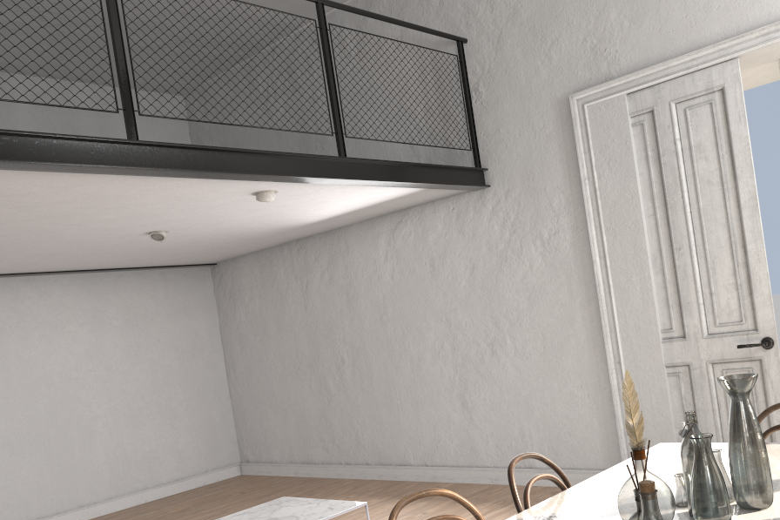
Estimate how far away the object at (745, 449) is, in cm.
223.6
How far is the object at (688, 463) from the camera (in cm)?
223.6
